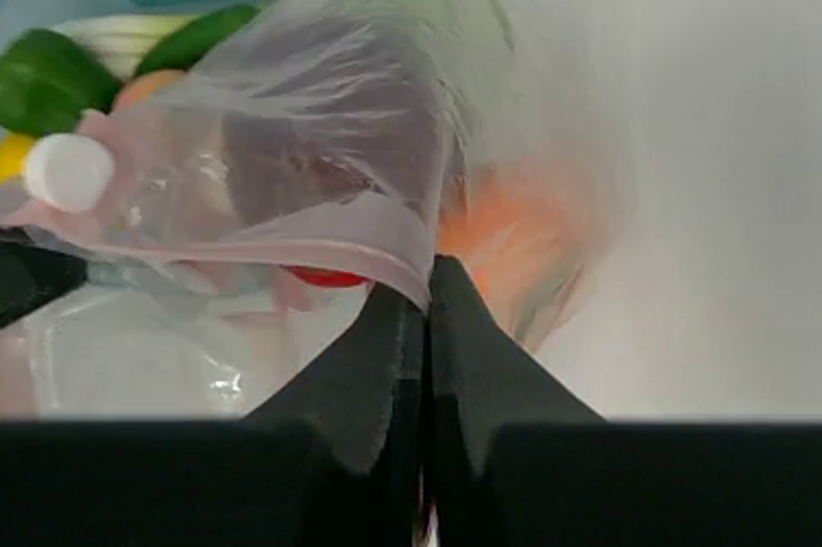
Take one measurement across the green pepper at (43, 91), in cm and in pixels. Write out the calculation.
Real size ≈ 8.2 cm
Edge pixels: (9, 130), (84, 48)
Size in the image = sqrt((84 - 9)^2 + (130 - 48)^2) = 111 px
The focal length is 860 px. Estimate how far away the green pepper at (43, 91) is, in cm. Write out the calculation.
Distance from the camera = focal length * real size / size in the image = 860 * 8.2 / 111 = 63.5 cm
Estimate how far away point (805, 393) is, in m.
0.458
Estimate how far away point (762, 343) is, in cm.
47.2
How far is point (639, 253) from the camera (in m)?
0.512
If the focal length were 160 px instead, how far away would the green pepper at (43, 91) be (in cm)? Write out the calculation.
Distance from the camera = focal length * real size / size in the image = 160 * 8.2 / 111 = 11.8 cm
